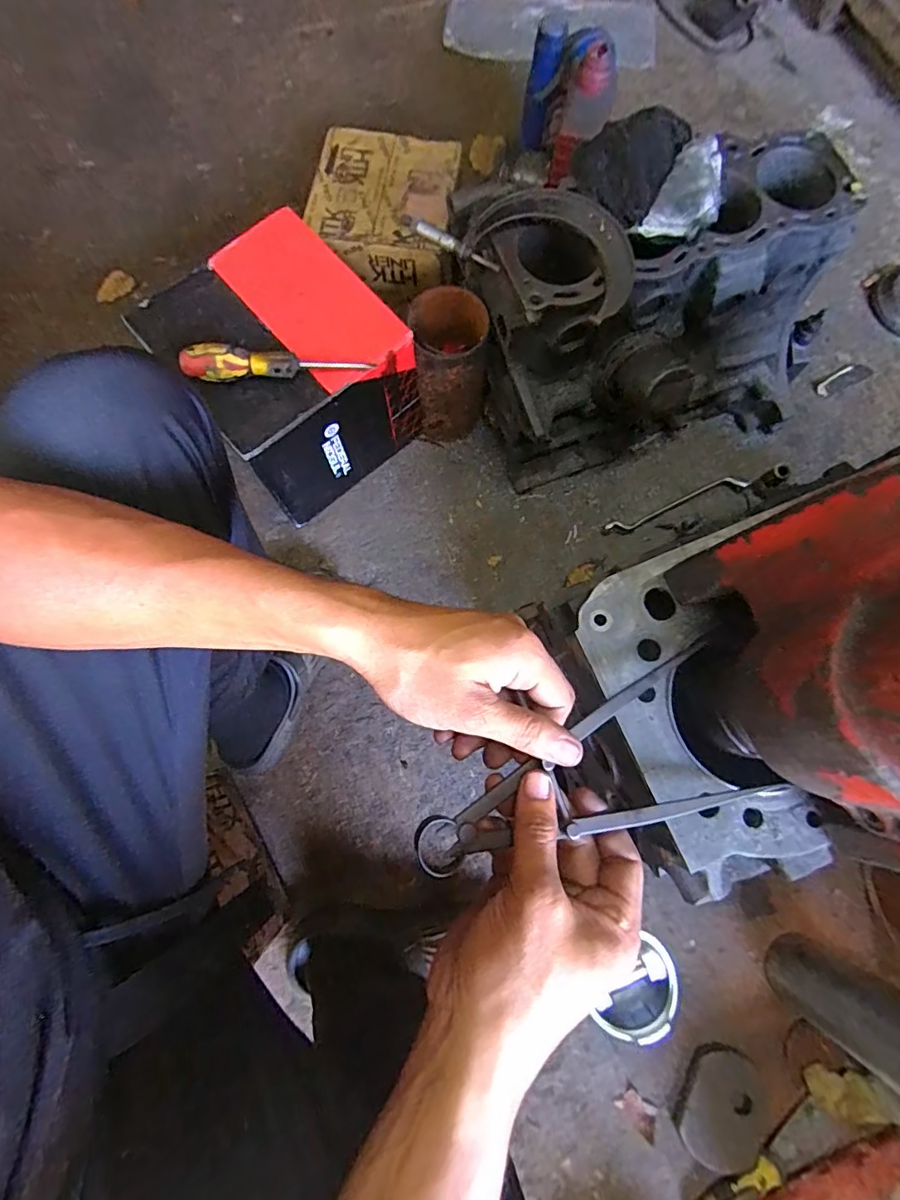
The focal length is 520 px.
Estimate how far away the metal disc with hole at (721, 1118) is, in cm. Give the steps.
Opposite edges: (719, 1043), (719, 1176)
Physical span: about 15.1 cm
Span in pixels = 1176 - 1043 = 133 px
Depth = focal length * physical span / span in pixels = 520 * 15.1 / 133 = 59.0 cm
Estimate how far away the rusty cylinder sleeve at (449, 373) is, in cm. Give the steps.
Opposite edges: (441, 285), (463, 438)
Physical span: about 20.7 cm
Span in pixels = sqrt((463 - 441)^2 + (438 - 285)^2) = 155 px
Depth = focal length * physical span / span in pixels = 520 * 20.7 / 155 = 69.4 cm
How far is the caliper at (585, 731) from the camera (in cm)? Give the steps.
Opposite edges: (415, 853), (792, 790)
Physical span: about 21.0 cm
Span in pixels = sqrt((792 - 415)^2 + (853 - 790)^2) = 382 px
Depth = focal length * physical span / span in pixels = 520 * 21.0 / 382 = 28.6 cm
